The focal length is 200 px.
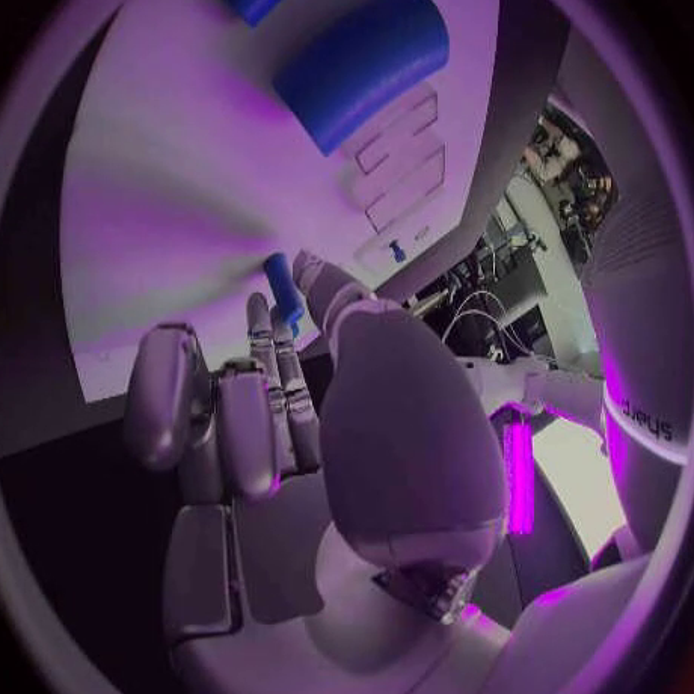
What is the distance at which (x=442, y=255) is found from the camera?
1.466 feet

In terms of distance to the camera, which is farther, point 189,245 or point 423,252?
point 423,252

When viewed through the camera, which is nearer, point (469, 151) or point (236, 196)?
point (236, 196)

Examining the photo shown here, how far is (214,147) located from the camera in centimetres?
5.9

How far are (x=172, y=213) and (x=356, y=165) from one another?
11.1cm

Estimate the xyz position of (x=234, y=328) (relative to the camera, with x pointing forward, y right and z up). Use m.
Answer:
(0.198, -0.121, 0.017)

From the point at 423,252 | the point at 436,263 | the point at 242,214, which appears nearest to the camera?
the point at 242,214

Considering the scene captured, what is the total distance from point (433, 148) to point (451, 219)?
208mm

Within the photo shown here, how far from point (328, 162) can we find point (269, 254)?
0.070 m

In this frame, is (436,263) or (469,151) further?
(436,263)

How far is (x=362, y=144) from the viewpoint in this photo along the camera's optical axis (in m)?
0.099

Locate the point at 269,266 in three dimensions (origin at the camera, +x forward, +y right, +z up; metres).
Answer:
(0.135, -0.055, 0.047)

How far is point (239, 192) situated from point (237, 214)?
1.3 centimetres

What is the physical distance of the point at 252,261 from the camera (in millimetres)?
137

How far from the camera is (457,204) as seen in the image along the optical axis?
24.0cm

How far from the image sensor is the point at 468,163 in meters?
0.163

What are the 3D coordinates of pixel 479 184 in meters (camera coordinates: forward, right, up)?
(0.217, 0.187, 0.182)

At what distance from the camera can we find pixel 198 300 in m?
0.128

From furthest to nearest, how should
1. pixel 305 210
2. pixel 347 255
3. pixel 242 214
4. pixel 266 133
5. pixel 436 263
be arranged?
pixel 436 263 > pixel 347 255 > pixel 305 210 > pixel 242 214 > pixel 266 133

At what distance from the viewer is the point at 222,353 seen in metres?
0.228

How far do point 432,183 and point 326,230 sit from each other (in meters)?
0.093

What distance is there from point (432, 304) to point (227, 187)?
1708 mm

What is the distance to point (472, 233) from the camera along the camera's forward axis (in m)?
0.422
